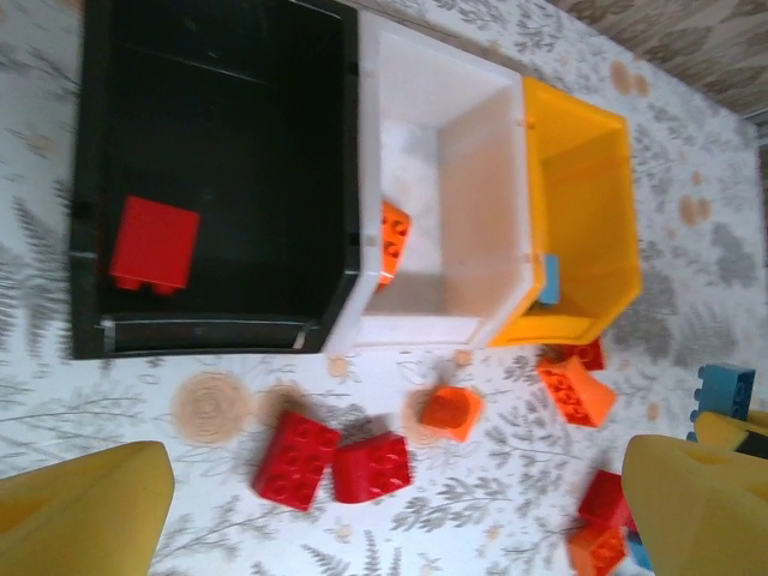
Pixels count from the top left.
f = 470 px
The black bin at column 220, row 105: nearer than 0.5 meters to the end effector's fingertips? Yes.
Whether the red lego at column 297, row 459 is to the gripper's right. No.
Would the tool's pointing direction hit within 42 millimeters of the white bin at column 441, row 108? No.
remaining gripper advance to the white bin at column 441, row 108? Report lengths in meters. Something like 0.285 meters.
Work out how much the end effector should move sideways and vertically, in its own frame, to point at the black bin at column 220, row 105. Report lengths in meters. Go 0.102 meters left and 0.050 meters up.
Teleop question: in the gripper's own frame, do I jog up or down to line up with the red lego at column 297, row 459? The gripper should go down.
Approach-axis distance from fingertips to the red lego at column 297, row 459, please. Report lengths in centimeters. Approximately 12.3 centimeters.
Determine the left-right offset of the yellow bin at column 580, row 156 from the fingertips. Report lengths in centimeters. Approximately 16.0 centimeters right.
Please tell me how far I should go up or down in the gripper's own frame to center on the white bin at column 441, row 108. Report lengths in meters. It's 0.042 meters up.
